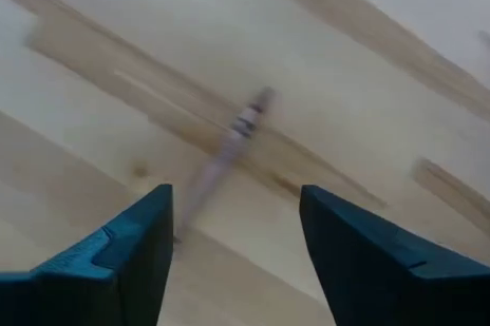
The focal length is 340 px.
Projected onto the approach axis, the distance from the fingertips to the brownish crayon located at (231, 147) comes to 5.5 centimeters.
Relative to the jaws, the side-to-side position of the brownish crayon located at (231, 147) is 0.2 centimeters left.
